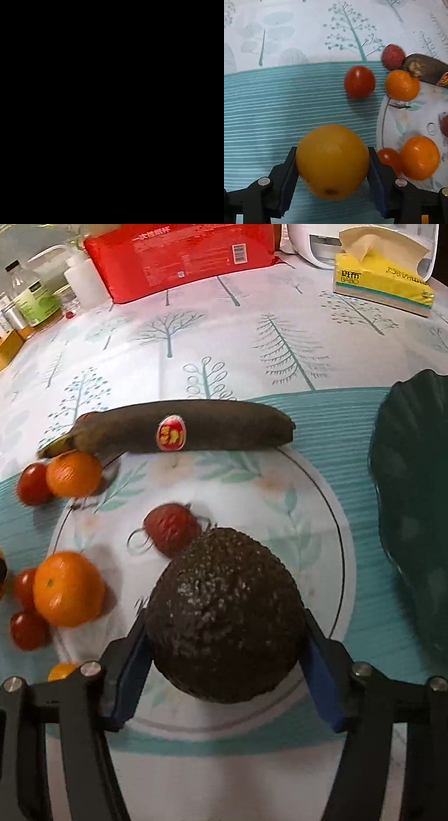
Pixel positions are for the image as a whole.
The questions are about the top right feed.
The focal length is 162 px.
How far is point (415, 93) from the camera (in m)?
0.15
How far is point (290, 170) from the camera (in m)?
0.09
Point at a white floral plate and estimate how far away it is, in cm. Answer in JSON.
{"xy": [423, 113], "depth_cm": 17.8}
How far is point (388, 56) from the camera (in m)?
0.17
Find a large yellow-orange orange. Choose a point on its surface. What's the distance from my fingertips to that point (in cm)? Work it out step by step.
Where the fingertips would meet: pixel (329, 152), depth ~ 13.1 cm
Large yellow-orange orange: pixel (332, 161), depth ~ 8.7 cm
Forward = object depth - fingertip depth = 8.7 - 13.1 = -4.4 cm
Right of the fingertips ~ 0.2 cm
Down from the fingertips ~ -0.7 cm
Distance = sqrt(forward**2 + right**2 + down**2) = sqrt((-4.4)**2 + 0.2**2 + (-0.7)**2) = 4.5 cm
